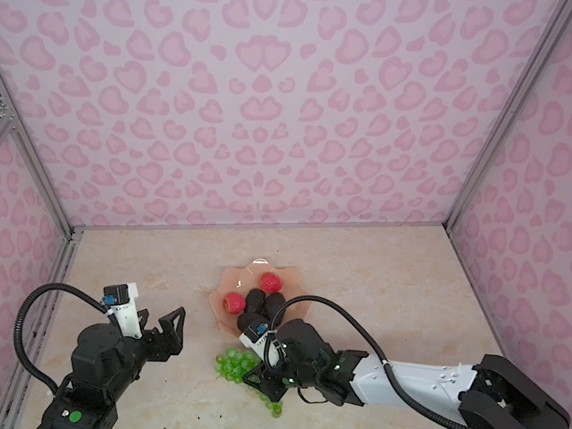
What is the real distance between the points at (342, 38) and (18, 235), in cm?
90.6
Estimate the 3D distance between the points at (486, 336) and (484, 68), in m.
0.63
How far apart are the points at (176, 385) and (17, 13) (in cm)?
85.3
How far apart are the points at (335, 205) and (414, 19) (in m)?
0.51
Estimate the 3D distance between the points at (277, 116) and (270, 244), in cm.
36.4
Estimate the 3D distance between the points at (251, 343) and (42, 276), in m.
0.71
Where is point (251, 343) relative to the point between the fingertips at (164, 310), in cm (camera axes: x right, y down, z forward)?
16.3, 6.6, 2.4
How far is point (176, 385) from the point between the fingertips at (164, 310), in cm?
25.2
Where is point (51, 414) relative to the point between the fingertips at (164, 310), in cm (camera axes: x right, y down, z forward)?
-11.1, 11.1, -21.6
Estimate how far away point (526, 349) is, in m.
0.97
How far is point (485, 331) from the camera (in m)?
1.01
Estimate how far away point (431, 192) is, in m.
1.18
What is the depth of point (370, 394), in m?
0.61
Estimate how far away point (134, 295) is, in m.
0.66
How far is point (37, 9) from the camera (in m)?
0.81
